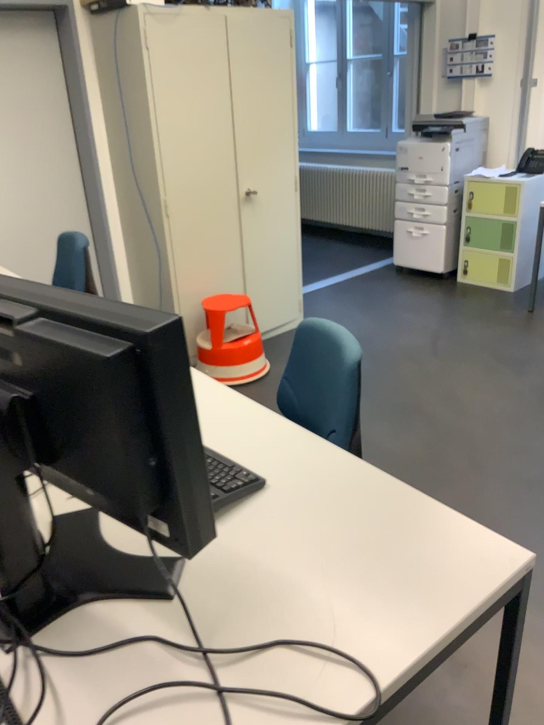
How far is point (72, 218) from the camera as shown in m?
3.68

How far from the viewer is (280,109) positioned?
358cm

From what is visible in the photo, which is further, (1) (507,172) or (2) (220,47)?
(1) (507,172)

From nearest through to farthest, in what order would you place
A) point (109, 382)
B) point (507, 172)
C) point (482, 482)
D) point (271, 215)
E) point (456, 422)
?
1. point (109, 382)
2. point (482, 482)
3. point (456, 422)
4. point (271, 215)
5. point (507, 172)

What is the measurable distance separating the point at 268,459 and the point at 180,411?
0.60m

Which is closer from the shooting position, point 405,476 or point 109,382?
point 109,382

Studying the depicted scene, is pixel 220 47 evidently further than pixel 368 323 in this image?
No

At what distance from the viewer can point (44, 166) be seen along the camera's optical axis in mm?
3467

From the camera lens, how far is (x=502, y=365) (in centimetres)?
344

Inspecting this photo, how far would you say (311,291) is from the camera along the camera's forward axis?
4576 millimetres

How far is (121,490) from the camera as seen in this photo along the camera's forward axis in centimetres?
84

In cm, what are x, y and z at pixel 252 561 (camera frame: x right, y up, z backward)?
(-4, -35, -108)

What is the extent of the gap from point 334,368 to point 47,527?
2.64ft

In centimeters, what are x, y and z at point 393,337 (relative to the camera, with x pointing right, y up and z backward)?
(77, 16, -386)

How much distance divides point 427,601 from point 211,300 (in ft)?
8.46

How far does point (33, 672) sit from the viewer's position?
91 cm

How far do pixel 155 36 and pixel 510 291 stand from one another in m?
3.00

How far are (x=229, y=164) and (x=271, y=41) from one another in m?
0.72

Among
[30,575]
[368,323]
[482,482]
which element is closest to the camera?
[30,575]

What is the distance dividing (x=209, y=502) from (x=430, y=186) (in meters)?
4.29

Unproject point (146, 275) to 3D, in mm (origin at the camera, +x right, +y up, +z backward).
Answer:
(-740, 518, -3609)

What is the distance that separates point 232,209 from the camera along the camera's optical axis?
353cm

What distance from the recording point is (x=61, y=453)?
906mm
